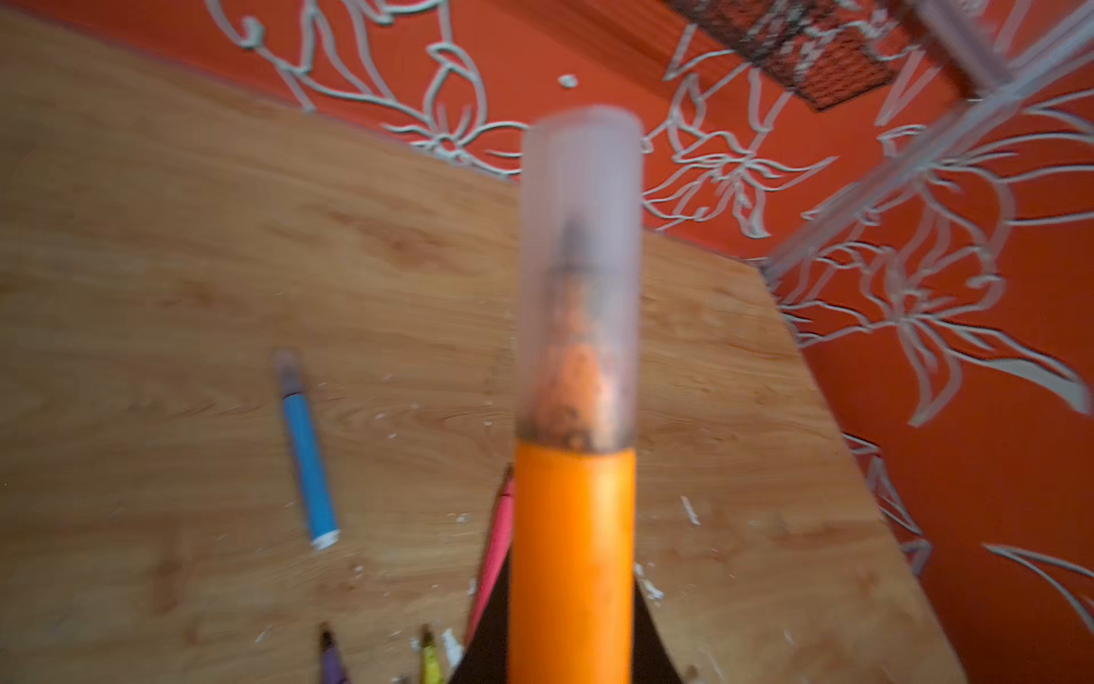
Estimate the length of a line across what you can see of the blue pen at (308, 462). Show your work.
Real size ≈ 14.1 cm
Opposite edges: (282, 349), (328, 547)
Size in the image = √((328 - 282)² + (547 - 349)²) = 203 px
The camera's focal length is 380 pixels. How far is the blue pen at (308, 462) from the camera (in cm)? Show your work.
Depth = focal length × real size / size in the image = 380 × 14.1 / 203 = 26.4 cm
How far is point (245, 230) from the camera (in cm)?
33.2
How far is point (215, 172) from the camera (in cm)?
34.6
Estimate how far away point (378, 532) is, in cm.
26.7
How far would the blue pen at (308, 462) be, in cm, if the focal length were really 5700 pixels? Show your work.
Depth = focal length × real size / size in the image = 5700 × 14.1 / 203 = 395.9 cm
